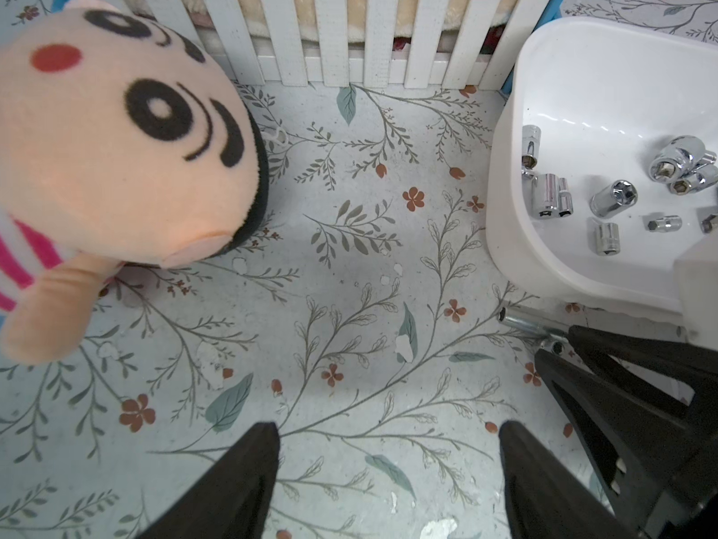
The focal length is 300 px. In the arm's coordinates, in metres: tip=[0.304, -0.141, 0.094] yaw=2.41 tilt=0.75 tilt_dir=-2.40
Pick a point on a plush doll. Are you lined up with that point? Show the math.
Plush doll: pixel (101, 140)
Spot straight below the gripper: (381, 400)
Offset right in the image ≈ -0.101 m
Offset up in the image ≈ 0.089 m
Image right, in the arm's axes = (cos(yaw), sin(yaw)) = (cos(2.41), sin(2.41)) = (-0.744, 0.668)
Image up, in the arm's axes = (-sin(yaw), cos(yaw)) = (-0.668, -0.744)
Move = offset right × image right + offset up × image up = -0.101 × (-0.744, 0.668) + 0.089 × (-0.668, -0.744) = (0.016, -0.134) m
Goal = tip + move = (0.304, -0.141) + (0.016, -0.134) = (0.320, -0.275) m
Length of the move = √(0.016² + (-0.134)²) = 0.135 m
Lined up (within 0.02 m)? 0.135 ≥ 0.02, so no
